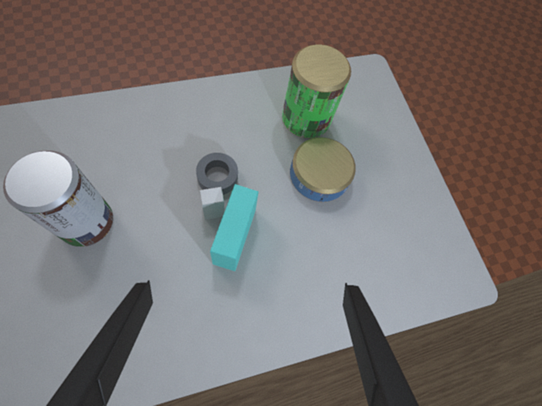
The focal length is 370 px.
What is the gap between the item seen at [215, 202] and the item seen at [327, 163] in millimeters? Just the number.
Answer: 98
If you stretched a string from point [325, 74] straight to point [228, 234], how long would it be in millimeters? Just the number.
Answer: 224
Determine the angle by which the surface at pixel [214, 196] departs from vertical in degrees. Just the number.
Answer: 90
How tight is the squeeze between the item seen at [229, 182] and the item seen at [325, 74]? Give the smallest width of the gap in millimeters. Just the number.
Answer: 99
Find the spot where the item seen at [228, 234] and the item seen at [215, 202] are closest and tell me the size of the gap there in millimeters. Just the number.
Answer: 6
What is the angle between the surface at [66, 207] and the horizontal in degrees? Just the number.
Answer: 90
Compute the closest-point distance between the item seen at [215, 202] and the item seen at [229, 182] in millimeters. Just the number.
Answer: 11
